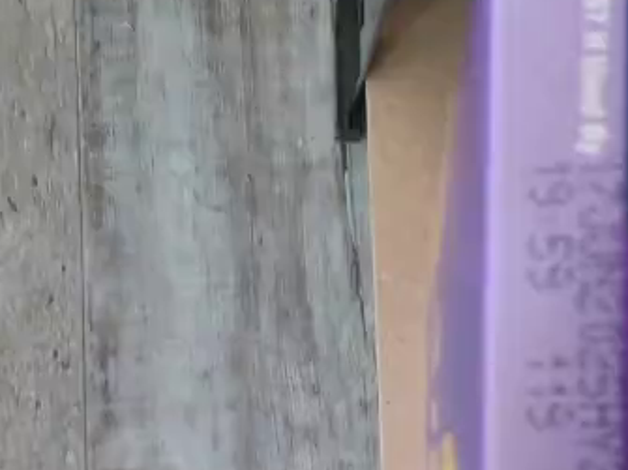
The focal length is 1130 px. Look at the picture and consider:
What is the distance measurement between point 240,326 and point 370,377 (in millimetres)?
46

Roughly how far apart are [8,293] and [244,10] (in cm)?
12.1

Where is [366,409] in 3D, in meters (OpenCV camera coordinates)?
(0.017, 0.057, 0.372)

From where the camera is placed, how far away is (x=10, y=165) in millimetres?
373

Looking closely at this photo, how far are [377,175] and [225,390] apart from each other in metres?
0.104

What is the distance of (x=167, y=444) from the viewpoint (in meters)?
0.368

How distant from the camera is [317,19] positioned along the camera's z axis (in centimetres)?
38.1

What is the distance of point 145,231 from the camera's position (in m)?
0.373

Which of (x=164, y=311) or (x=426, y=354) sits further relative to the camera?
(x=164, y=311)

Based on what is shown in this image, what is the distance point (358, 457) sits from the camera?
0.371 meters

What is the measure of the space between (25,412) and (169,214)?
0.077 m

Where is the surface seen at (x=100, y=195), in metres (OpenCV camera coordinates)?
(-0.070, -0.013, 0.373)

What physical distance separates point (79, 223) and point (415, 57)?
13.2 centimetres

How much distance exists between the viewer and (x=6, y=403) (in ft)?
1.205

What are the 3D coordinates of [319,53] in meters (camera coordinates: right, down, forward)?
(0.002, -0.061, 0.379)

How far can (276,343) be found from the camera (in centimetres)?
37.2

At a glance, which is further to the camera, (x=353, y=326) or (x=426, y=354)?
(x=353, y=326)

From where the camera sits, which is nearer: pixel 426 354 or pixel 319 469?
pixel 426 354

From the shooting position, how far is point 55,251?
0.371 metres

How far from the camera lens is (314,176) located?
377mm

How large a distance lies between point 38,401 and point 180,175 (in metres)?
0.085
